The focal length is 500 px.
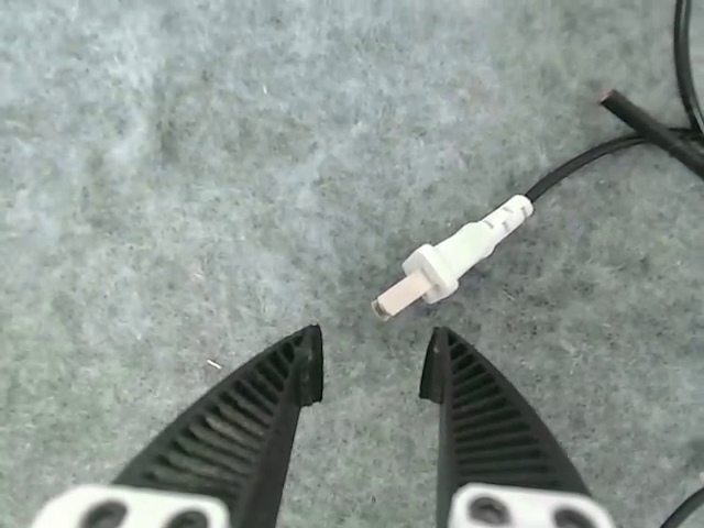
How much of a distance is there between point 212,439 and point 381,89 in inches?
4.16

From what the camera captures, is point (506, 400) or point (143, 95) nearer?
point (506, 400)

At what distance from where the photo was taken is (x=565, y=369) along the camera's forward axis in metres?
0.152

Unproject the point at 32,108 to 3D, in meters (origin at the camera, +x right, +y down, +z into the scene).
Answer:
(-0.088, -0.042, 0.141)

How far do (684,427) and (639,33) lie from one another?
12.1 centimetres

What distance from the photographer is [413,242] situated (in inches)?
5.84

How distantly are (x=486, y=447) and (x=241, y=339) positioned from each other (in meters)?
0.080

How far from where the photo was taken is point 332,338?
0.487ft

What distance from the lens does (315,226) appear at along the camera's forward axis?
5.77 inches

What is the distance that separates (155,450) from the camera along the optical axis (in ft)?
0.265

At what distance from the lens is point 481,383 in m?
0.107

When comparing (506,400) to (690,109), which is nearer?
(506,400)

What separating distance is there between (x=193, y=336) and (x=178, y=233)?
0.099 feet

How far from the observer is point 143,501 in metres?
0.070

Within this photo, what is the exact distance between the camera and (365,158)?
0.480 feet

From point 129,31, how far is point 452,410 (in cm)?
13.2

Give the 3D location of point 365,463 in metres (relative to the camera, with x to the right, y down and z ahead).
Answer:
(0.006, 0.062, 0.151)

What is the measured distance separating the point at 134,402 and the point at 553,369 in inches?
4.92

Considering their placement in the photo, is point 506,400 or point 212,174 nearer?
point 506,400

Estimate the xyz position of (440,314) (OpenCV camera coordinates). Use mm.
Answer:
(28, 17, 150)

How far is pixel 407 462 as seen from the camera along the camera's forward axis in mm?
151
